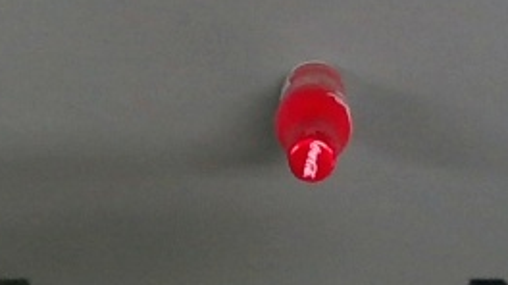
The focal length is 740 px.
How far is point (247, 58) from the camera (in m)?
0.609
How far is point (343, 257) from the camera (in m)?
0.631
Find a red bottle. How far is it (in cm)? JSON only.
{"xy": [312, 120], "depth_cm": 46.2}
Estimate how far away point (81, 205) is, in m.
0.631
